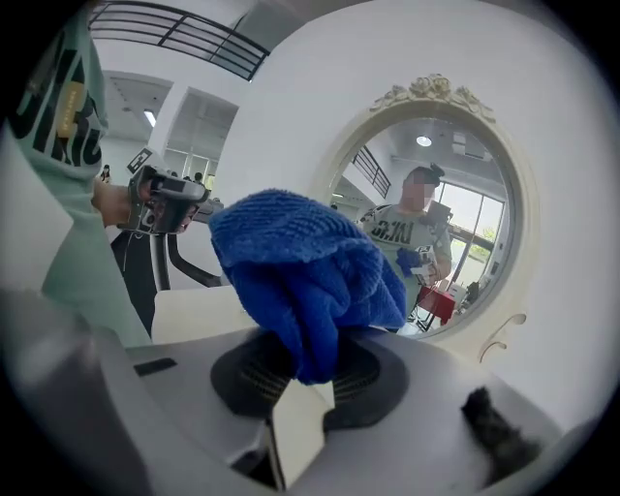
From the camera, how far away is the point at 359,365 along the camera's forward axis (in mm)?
63

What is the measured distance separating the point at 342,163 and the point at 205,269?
2.552 feet

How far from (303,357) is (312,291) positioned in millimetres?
47

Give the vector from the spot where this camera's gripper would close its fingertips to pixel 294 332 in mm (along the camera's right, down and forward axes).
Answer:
(-3, -7, -34)

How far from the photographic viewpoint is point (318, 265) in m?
0.072

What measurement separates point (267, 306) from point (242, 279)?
0.064 ft

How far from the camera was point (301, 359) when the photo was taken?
0.247ft

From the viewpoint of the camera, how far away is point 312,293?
2.81 inches

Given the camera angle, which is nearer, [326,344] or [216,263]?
[326,344]

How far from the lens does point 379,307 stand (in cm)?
8.3

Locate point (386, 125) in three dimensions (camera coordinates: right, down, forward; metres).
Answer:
(0.194, -0.325, 0.298)

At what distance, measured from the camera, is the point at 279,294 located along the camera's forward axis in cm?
7.4

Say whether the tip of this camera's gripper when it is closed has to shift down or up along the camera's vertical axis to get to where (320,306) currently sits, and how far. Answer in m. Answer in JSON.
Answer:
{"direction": "up", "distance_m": 0.023}

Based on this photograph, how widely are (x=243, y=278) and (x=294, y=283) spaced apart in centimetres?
2.7

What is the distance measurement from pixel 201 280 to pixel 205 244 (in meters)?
0.188

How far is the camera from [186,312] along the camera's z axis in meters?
0.368

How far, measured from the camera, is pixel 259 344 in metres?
0.067

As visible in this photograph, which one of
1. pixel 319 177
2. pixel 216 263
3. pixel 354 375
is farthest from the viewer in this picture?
pixel 216 263

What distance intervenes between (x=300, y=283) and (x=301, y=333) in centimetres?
3.1

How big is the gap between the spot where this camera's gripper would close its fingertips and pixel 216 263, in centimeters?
78.4

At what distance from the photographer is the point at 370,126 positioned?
308 mm

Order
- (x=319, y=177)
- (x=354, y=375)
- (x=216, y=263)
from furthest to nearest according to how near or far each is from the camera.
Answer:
(x=216, y=263) → (x=319, y=177) → (x=354, y=375)

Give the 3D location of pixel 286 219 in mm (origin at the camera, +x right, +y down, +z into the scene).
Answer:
(-13, -13, 69)

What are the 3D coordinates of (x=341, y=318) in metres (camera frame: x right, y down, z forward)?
(0.017, 0.043, 0.083)

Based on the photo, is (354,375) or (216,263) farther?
(216,263)

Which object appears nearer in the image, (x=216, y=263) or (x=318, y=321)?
(x=318, y=321)

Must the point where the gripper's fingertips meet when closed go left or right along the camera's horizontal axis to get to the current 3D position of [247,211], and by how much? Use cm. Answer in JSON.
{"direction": "left", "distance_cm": 2.6}
